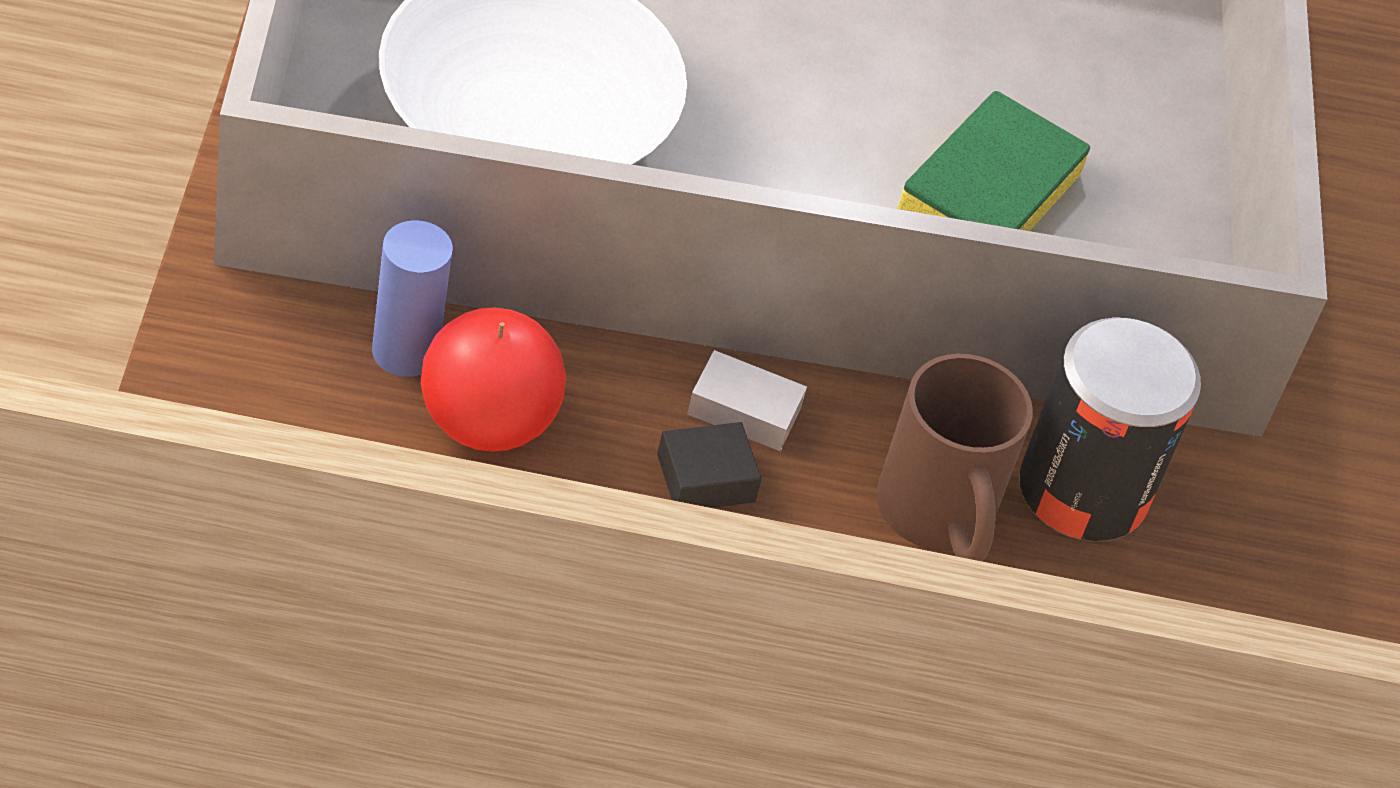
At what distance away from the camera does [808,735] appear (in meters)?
1.295

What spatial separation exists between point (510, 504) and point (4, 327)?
1479 mm

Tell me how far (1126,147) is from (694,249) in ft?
1.131

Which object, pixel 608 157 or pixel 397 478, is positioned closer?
pixel 397 478

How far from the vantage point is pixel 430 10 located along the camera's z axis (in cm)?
176.4

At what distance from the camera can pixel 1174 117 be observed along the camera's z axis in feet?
6.086

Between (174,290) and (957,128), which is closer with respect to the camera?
(174,290)

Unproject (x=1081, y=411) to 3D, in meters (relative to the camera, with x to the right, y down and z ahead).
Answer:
(0.200, 0.009, 1.563)

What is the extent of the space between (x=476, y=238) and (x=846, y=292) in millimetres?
205

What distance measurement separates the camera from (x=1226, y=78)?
1.881 m

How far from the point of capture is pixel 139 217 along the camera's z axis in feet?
8.801

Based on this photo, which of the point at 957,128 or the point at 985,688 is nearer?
the point at 985,688

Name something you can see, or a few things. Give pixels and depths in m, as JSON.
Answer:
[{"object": "block", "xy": [709, 465], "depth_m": 1.600}, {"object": "can", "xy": [1108, 428], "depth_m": 1.559}]

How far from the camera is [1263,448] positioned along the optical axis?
1.698 meters

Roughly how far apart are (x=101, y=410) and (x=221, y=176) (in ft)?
1.407

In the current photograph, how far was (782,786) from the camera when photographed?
4.356ft

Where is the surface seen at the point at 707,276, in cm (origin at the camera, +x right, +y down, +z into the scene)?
(0.4, -6.4, 163.9)

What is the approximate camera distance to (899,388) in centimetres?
168.4
